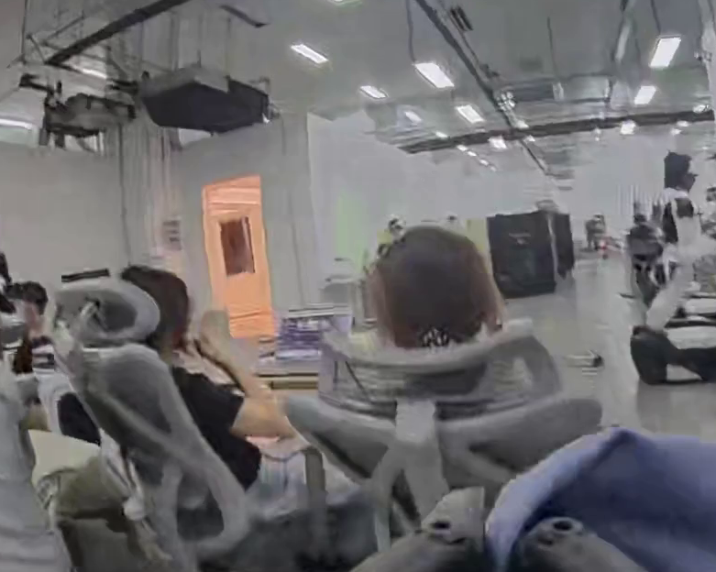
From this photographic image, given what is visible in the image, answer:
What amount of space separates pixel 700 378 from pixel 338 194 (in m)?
5.279

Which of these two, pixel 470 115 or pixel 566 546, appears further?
pixel 470 115

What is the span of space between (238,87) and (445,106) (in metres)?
3.174

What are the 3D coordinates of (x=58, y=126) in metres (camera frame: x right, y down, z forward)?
(-4.190, -2.047, 6.316)

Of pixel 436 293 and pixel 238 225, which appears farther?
pixel 238 225

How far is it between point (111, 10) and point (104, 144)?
6.870ft

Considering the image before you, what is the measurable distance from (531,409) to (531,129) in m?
7.380

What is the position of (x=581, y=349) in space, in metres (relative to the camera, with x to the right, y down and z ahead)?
(1.874, 0.557, 4.111)

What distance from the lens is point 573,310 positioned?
221.69 inches

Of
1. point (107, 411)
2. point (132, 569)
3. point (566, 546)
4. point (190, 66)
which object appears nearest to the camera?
point (566, 546)

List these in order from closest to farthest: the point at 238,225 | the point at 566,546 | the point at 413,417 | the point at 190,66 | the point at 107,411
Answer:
the point at 566,546 → the point at 413,417 → the point at 107,411 → the point at 190,66 → the point at 238,225

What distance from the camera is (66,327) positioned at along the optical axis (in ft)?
3.604

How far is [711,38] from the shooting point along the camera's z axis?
13.824ft

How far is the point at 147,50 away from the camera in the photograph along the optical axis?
260.06 inches

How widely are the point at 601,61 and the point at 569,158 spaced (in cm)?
182.7

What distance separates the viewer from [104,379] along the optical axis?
1.053 metres

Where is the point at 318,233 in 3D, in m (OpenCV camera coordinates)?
(-0.514, -0.663, 6.671)

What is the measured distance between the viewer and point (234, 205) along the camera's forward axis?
7066mm

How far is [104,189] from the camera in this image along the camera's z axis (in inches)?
277.53

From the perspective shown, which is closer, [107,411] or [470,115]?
[107,411]

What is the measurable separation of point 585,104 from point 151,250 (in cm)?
669.5

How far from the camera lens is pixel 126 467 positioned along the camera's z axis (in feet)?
4.165

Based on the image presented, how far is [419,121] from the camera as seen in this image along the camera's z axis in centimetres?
786.6
